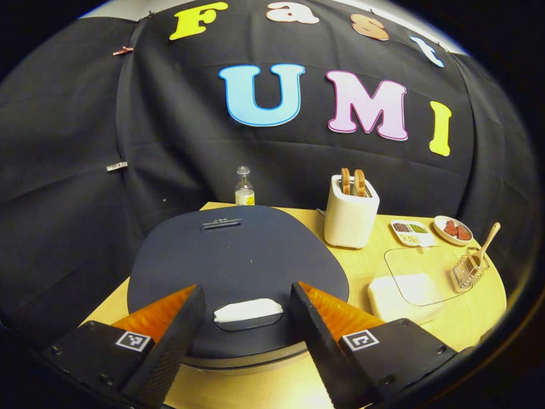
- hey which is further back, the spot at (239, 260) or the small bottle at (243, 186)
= small bottle
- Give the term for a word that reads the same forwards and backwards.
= A palindrome
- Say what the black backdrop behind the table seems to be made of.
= It seems to be made of fabric.
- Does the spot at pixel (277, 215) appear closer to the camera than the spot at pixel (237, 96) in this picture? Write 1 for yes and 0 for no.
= 1
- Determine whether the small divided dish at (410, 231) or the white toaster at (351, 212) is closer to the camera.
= white toaster
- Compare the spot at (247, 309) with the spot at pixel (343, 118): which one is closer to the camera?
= spot at (247, 309)
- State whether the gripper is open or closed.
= The gripper is open.
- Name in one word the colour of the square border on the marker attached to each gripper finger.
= White
